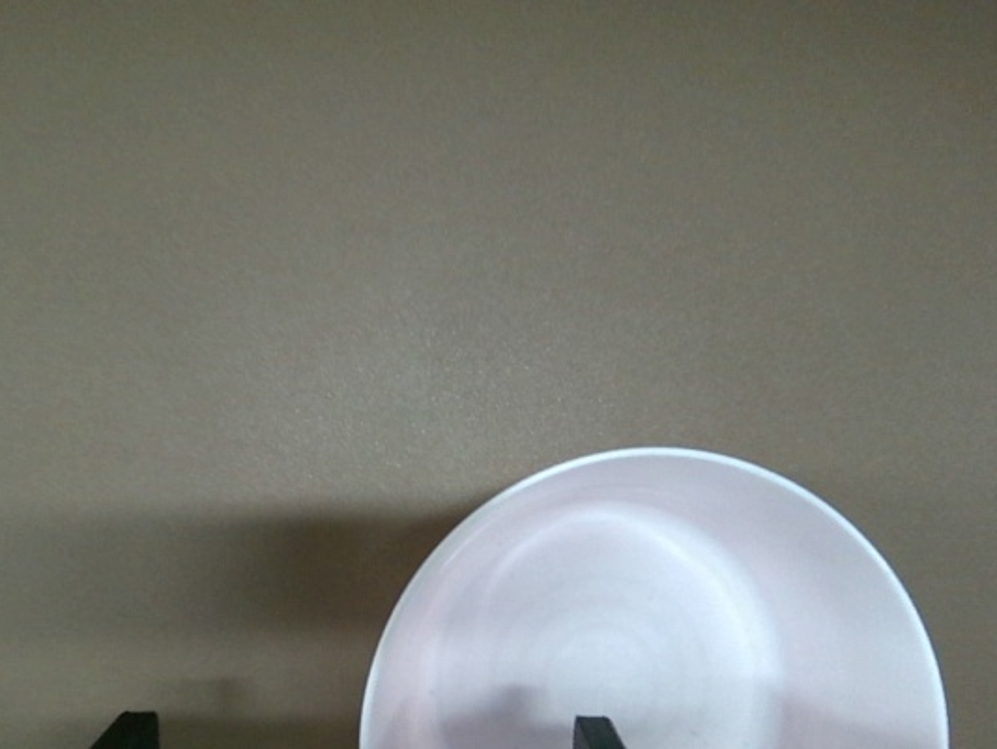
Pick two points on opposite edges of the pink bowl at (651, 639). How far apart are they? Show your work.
Physical size ≈ 11.7 cm
Edge pixels: (366, 685), (934, 655)
Size in the image = √((934 − 366)² + (685 − 655)²) = 569 px
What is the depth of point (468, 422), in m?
0.19
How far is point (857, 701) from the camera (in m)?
0.16
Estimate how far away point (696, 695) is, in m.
0.18
